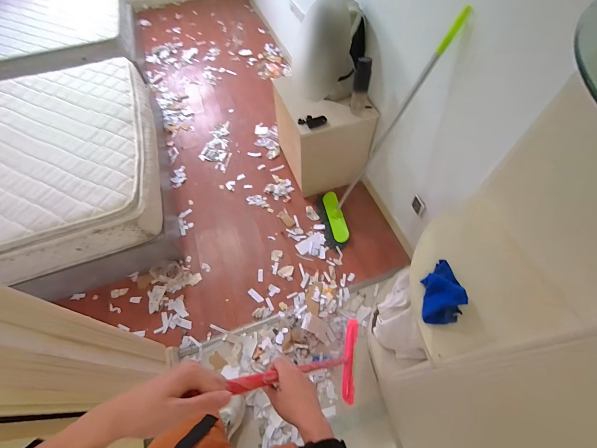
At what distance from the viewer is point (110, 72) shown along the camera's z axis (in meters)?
1.967

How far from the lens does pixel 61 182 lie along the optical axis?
149.2 centimetres

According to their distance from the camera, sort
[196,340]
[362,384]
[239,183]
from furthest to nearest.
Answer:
1. [239,183]
2. [196,340]
3. [362,384]

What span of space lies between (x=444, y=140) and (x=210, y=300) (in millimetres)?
1408

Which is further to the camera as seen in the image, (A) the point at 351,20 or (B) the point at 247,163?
(B) the point at 247,163

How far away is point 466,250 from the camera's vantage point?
41.26 inches

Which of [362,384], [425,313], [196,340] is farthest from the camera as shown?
[196,340]

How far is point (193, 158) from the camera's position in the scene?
217.6 centimetres

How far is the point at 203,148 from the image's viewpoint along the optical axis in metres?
2.212

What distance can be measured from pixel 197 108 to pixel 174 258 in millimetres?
1486

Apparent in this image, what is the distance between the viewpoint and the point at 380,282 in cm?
157.2

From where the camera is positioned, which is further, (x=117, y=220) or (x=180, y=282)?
(x=180, y=282)

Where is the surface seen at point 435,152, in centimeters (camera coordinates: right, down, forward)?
(60.1, -31.3, 121.4)

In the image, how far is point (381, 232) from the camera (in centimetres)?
174.7

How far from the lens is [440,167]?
48.00 inches

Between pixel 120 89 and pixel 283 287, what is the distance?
66.54 inches

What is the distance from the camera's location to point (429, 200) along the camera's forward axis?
4.476ft

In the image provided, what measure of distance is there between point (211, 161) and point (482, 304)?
1921 millimetres

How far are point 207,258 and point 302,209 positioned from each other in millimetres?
685

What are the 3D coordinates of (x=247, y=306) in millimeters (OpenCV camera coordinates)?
(-284, 457, 1535)

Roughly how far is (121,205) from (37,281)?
58.2cm

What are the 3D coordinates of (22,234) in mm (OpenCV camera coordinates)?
(-1222, 46, 1226)
